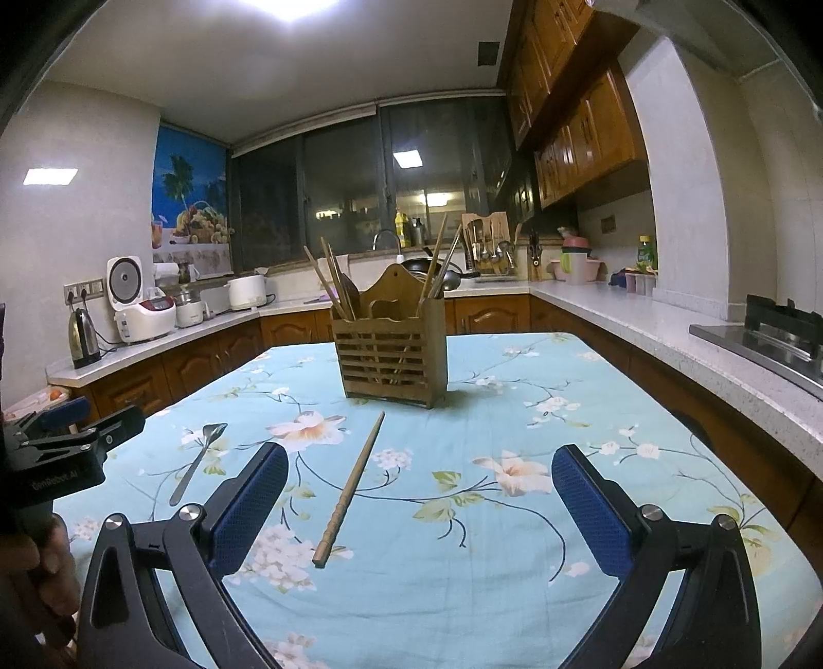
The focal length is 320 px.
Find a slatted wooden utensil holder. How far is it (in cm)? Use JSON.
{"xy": [390, 358], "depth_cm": 41.2}
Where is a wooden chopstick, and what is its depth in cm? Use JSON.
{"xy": [324, 549], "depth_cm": 18.5}
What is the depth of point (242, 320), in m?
1.44
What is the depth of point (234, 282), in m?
1.75
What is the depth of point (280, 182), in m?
2.08
